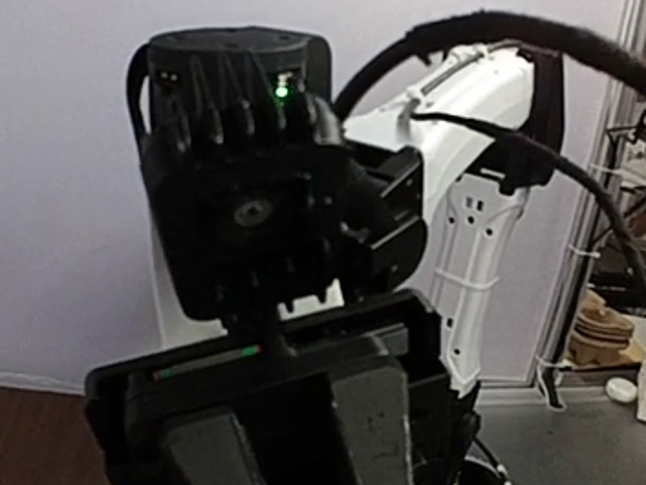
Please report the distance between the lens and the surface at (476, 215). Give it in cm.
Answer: 48.8 cm
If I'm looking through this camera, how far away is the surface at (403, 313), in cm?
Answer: 17.4 cm
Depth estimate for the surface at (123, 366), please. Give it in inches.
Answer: 6.2 in
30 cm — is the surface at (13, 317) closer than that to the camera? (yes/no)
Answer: no
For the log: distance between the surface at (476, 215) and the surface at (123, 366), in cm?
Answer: 37.9 cm
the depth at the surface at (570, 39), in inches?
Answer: 4.2 in
